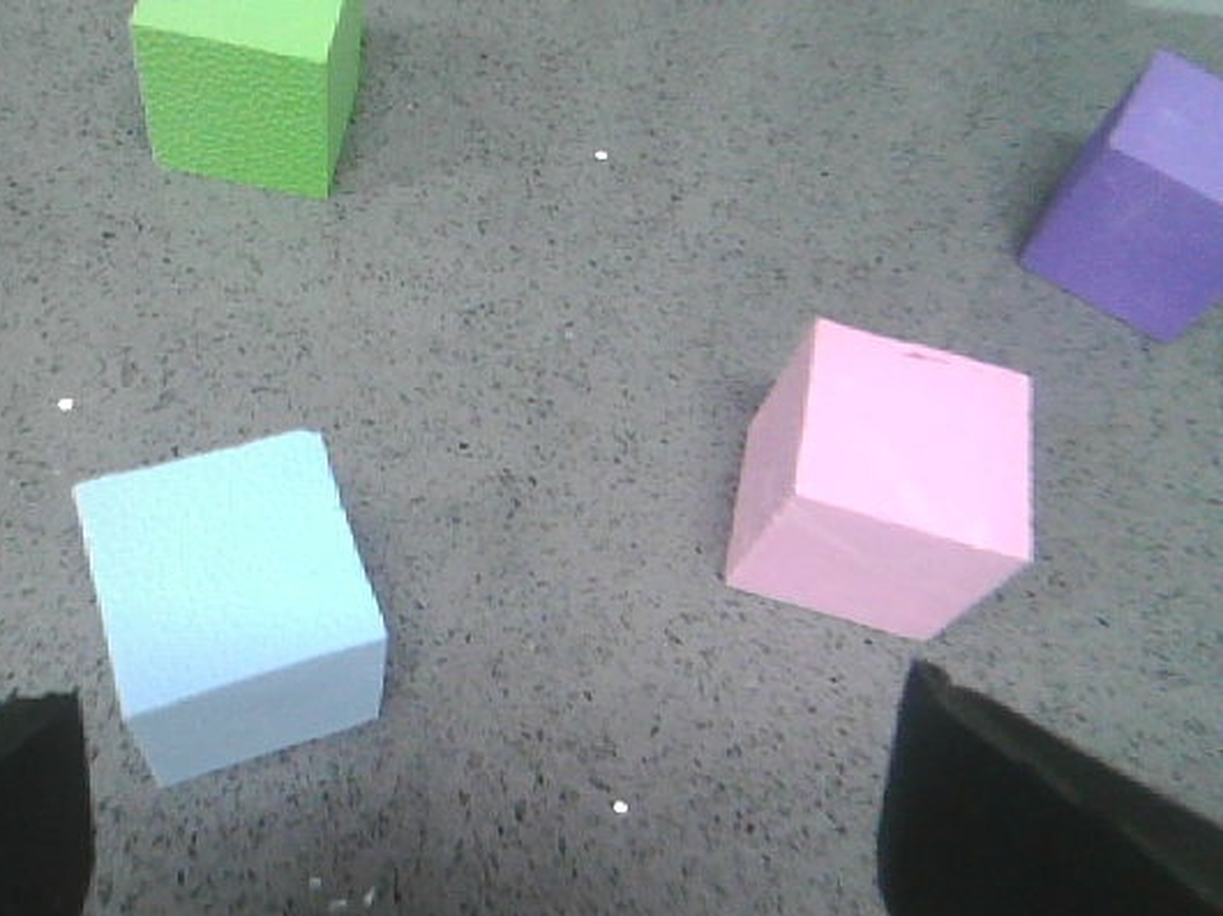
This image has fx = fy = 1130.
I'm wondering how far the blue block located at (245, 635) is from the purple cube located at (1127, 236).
32.5 centimetres
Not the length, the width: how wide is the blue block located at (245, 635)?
5.8 centimetres
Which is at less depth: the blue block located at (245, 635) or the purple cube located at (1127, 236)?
the blue block
